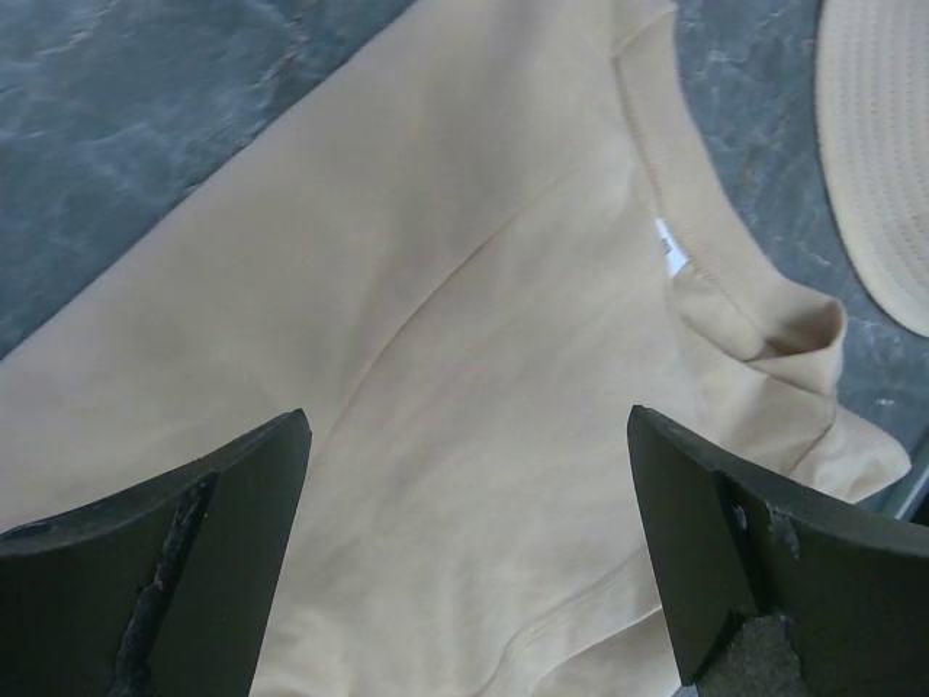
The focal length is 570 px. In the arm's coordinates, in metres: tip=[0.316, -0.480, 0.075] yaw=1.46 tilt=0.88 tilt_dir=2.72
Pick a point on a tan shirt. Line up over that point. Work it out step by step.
Tan shirt: pixel (465, 334)
Spot straight below the gripper: (410, 393)
Error right in the image ~ 0.021 m
Error up in the image ~ 0.021 m
Image right, in the arm's axes = (cos(yaw), sin(yaw)) = (cos(1.46), sin(1.46)) = (0.111, 0.994)
Image up, in the arm's axes = (-sin(yaw), cos(yaw)) = (-0.994, 0.111)
Move = error right * image right + error up * image up = 0.021 * (0.111, 0.994) + 0.021 * (-0.994, 0.111) = (-0.019, 0.023) m
New position = tip + move = (0.316, -0.480) + (-0.019, 0.023) = (0.297, -0.457) m
Length of the move = sqrt((-0.019)**2 + 0.023**2) = 0.030 m
Lined up before the move (within 0.02 m)? 0.030 >= 0.02, so no
